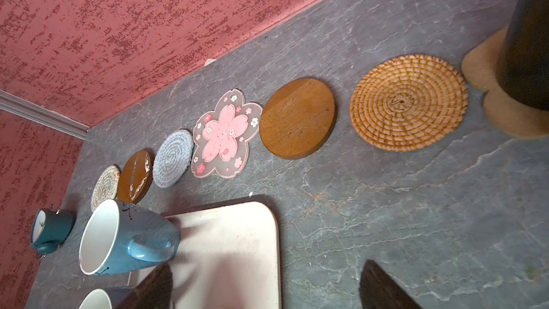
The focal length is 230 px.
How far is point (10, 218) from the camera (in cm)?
61.2
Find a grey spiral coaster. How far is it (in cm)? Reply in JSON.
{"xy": [174, 153], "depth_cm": 43.6}
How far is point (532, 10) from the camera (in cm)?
14.6
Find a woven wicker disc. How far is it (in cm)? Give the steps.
Position in the image: (409, 99)
Edges: (391, 59), (425, 146)
Apparent size = √((425 - 391)² + (146 - 59)²) = 93 px
True size ≈ 10.5 cm
Depth = focal length × true size / apparent size = 230 × 10.5 / 93 = 26.0 cm
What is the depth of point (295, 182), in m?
0.288
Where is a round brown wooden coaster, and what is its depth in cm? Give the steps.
Position in the image: (297, 122)
Edges: (268, 149), (328, 88)
Apparent size = √((328 - 268)² + (149 - 88)²) = 86 px
True size ≈ 10.8 cm
Depth = focal length × true size / apparent size = 230 × 10.8 / 86 = 28.9 cm
